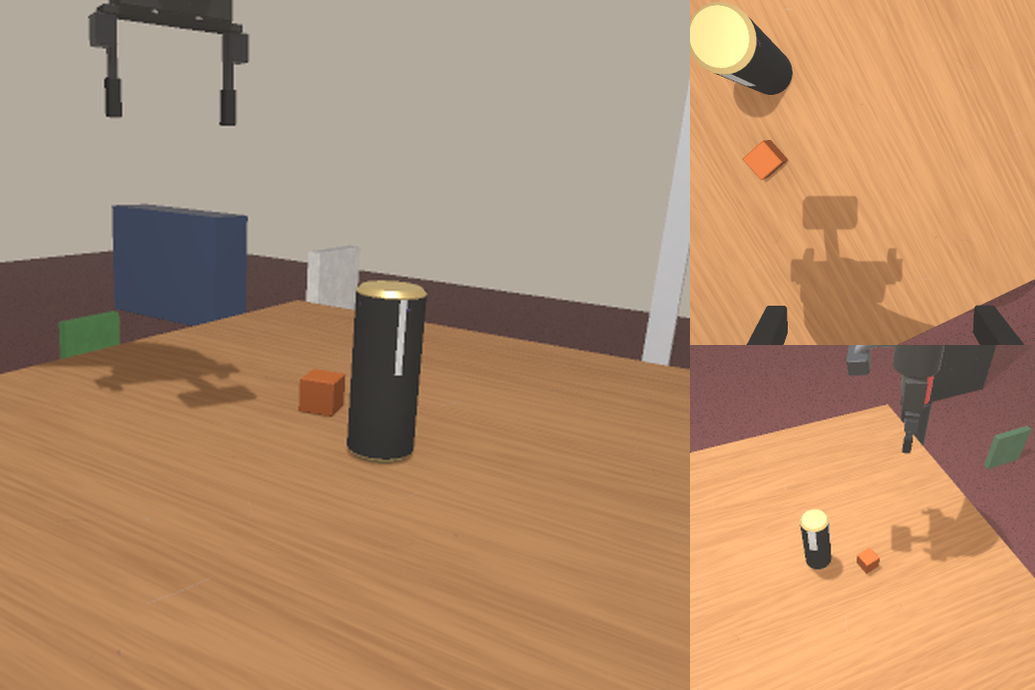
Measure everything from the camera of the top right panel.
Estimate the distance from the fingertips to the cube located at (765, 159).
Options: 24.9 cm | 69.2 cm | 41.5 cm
24.9 cm
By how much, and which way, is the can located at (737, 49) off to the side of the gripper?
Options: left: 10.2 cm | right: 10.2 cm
left: 10.2 cm
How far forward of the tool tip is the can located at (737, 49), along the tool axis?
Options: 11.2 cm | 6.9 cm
11.2 cm
